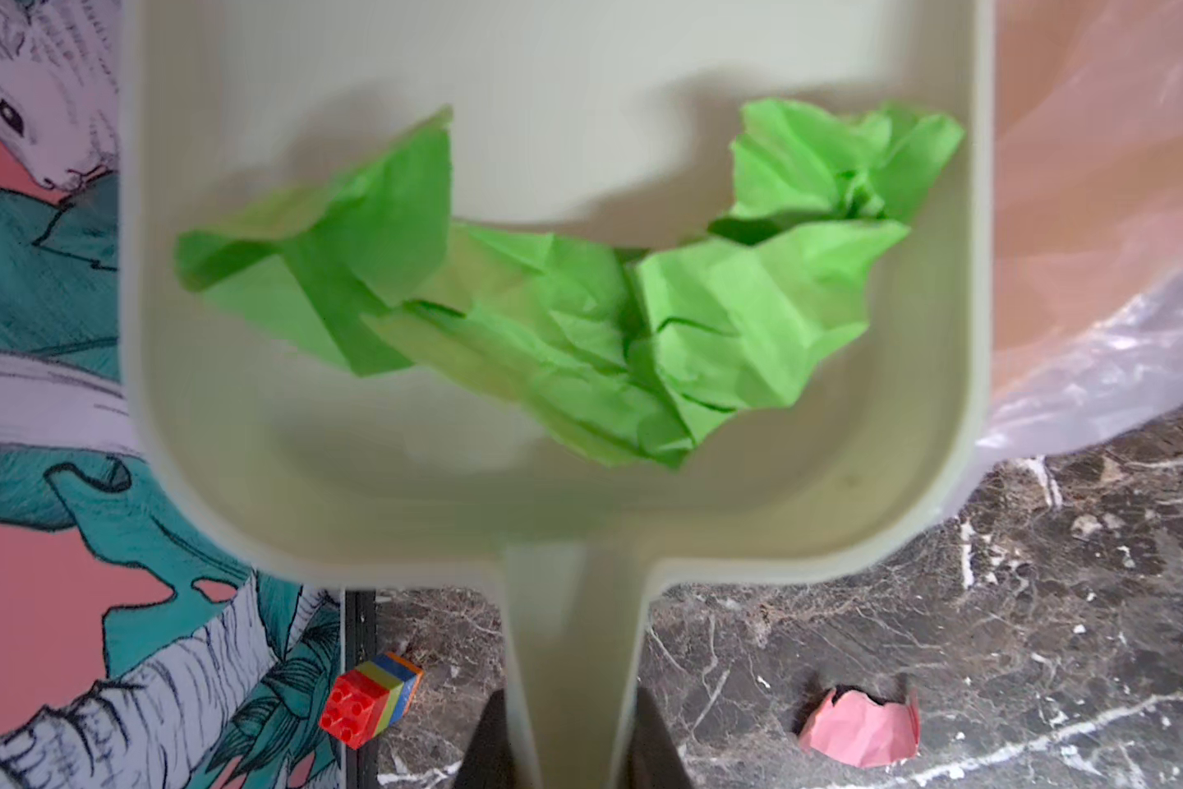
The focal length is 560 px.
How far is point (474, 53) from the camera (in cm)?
9.1
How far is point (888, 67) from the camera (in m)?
0.090
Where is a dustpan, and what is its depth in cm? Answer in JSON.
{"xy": [595, 43], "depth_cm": 9.1}
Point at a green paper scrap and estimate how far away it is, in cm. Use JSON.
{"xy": [632, 344], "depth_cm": 9.0}
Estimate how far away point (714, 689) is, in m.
0.380
